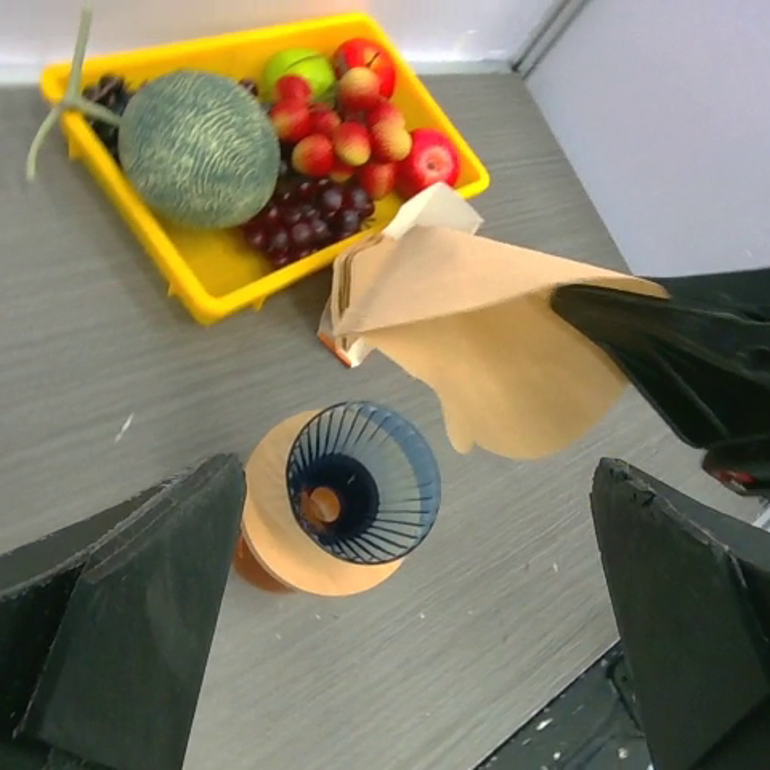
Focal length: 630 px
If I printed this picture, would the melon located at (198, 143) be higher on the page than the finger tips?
Yes
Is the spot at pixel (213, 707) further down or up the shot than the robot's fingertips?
Down
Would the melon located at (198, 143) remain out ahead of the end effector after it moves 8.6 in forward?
Yes
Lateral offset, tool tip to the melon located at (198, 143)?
161 mm left
